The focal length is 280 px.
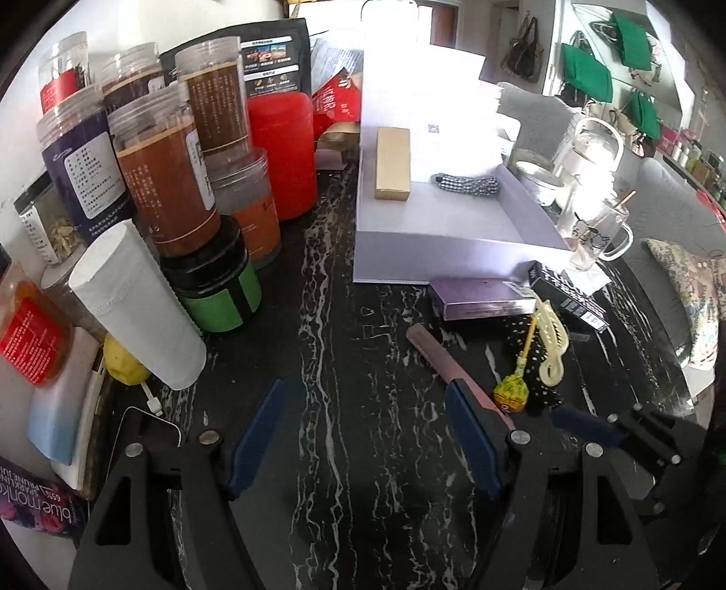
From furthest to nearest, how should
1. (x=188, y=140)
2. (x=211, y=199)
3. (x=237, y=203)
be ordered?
(x=237, y=203) → (x=211, y=199) → (x=188, y=140)

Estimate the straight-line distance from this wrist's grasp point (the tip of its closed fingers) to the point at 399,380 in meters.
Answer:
0.079

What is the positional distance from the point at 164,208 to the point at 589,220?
15.77 inches

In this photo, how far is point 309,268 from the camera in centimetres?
27.3

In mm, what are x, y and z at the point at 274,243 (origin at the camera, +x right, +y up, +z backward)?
(-88, 65, -270)

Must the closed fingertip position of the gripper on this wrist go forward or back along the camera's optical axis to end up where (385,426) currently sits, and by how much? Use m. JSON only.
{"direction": "forward", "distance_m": 0.048}

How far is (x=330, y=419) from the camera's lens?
0.181m

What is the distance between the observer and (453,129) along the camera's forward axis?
354mm

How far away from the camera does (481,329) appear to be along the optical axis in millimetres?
230

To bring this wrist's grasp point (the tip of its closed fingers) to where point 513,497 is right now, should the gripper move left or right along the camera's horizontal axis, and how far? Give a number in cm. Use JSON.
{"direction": "right", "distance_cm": 3.7}

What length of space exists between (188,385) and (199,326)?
0.173 ft

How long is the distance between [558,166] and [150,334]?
2.730 ft

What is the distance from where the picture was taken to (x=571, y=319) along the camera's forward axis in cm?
23.8

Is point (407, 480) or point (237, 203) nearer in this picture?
point (407, 480)

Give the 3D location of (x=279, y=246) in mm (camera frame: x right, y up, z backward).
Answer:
(-87, 65, -284)

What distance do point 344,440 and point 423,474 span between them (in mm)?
58

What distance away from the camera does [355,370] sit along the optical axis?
0.206 metres

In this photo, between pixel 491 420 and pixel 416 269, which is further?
pixel 416 269

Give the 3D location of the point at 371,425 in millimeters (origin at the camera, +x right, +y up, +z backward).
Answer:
(7, -81, -179)

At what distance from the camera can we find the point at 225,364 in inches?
8.00

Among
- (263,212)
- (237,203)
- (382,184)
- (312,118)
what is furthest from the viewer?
(382,184)

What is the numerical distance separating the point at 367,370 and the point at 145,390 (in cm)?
19.1

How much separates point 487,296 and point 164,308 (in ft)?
0.814

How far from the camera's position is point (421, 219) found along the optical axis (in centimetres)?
32.5

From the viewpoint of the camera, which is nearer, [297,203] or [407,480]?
[407,480]

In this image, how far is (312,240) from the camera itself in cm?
30.0

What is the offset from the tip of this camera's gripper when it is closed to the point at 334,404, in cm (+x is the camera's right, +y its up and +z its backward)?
(-1.9, -3.4, -5.7)
